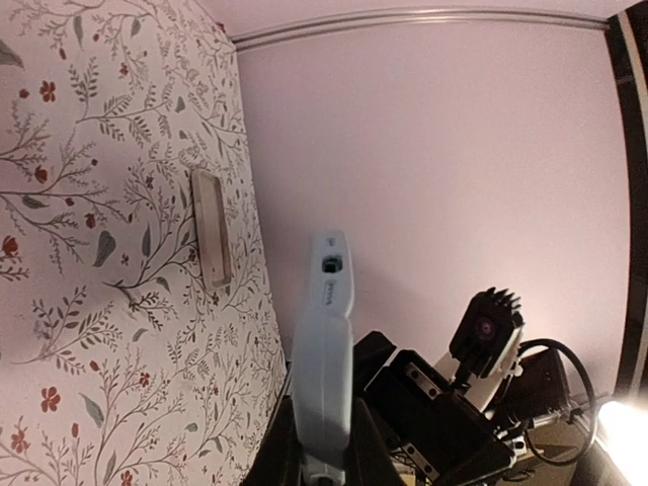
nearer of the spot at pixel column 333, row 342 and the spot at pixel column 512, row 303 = The spot at pixel column 333, row 342
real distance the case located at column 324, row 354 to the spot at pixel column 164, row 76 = 387 mm
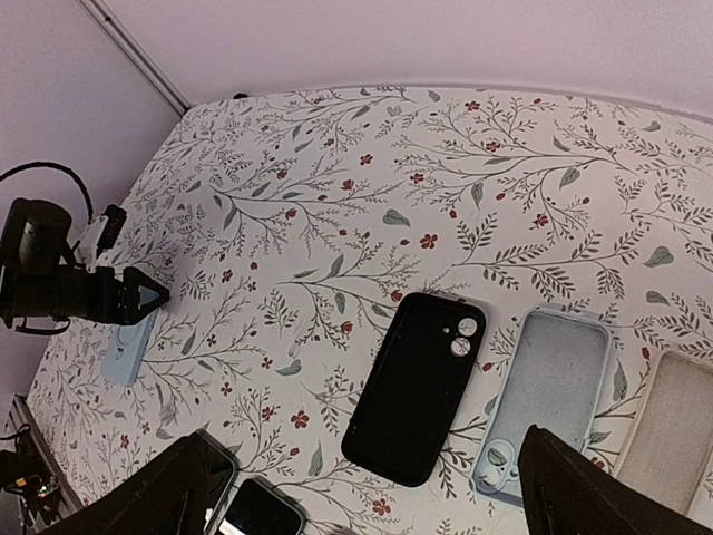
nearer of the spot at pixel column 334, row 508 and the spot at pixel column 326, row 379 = The spot at pixel column 334, row 508
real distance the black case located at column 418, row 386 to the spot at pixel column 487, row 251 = 132 mm
